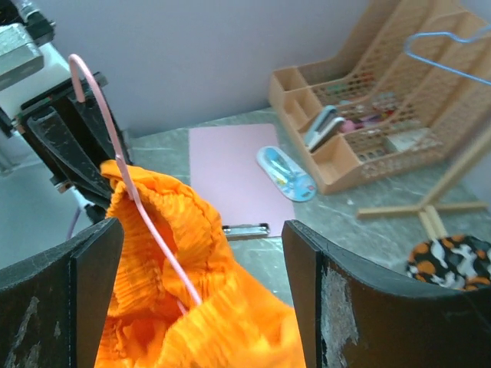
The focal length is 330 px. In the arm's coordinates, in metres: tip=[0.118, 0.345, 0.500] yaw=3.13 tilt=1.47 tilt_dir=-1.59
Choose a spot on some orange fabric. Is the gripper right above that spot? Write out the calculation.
Orange fabric: pixel (145, 340)
Going straight down, the gripper lands at: (215, 360)
Gap right in the picture ≈ -0.057 m
Gap up in the picture ≈ -0.021 m, ignoring height (the point only appears above the landing spot because of the viewpoint)
Picture right, in the arm's axes = (cos(yaw), sin(yaw)) = (cos(3.13), sin(3.13)) = (-1.000, 0.012)
Picture up, in the arm's axes = (-sin(yaw), cos(yaw)) = (-0.012, -1.000)
Move = gap right · picture right + gap up · picture up = -0.057 · (-1.000, 0.012) + (-0.021) · (-0.012, -1.000) = (0.057, 0.020) m
Goal = tip + move = (0.118, 0.345) + (0.057, 0.020) = (0.175, 0.365) m
Distance to move = √(0.057² + 0.020²) = 0.060 m
Lined up (within 0.02 m)? 0.060 ≥ 0.02, so no
